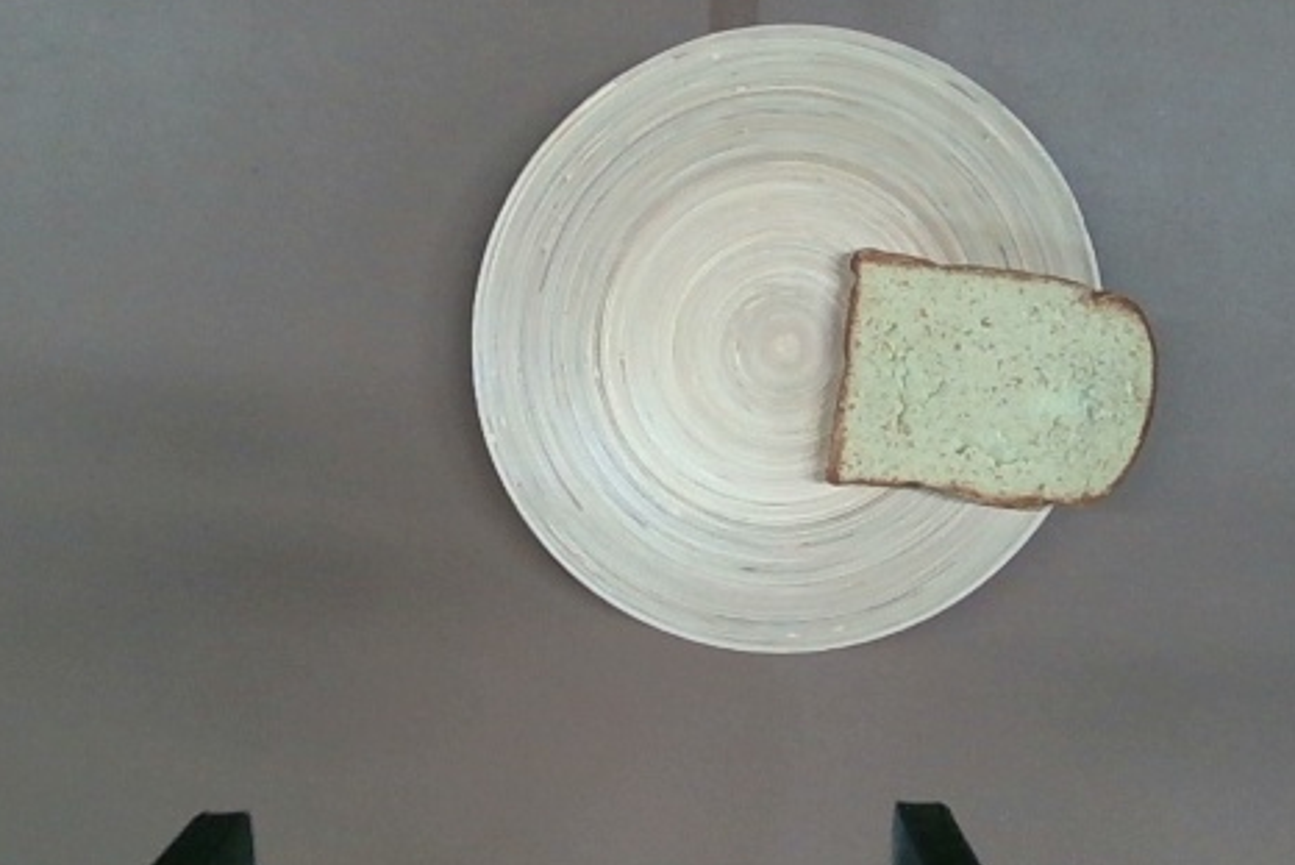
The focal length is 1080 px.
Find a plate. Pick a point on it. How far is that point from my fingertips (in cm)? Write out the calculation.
Where the fingertips would meet: pixel (580, 828), depth ≈ 16.4 cm
Plate: pixel (660, 298), depth ≈ 54.0 cm
Ahead = object depth - fingertip depth = 54.0 - 16.4 = 37.6 cm
Right of the fingertips ≈ 1.6 cm
Down from the fingertips ≈ -12.3 cm
Distance = sqrt(ahead^2 + right^2 + down^2) = sqrt(37.6^2 + 1.6^2 + (-12.3)^2) = 39.6 cm
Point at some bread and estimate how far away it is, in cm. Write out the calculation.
Position in the image: (993, 387)
Opposite edges: (845, 365), (1147, 408)
Apparent size = sqrt((1147 - 845)^2 + (408 - 365)^2) = 305 px
True size ≈ 13.9 cm
Depth = focal length * true size / apparent size = 1080 * 13.9 / 305 = 49.2 cm
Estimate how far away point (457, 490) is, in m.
0.569
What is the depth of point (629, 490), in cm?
54.6
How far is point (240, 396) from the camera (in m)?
0.559
